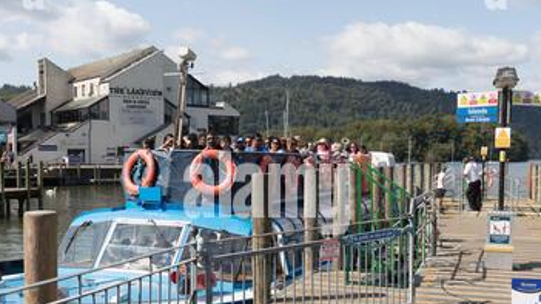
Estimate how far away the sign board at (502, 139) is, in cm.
1246.9
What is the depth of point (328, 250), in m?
8.414
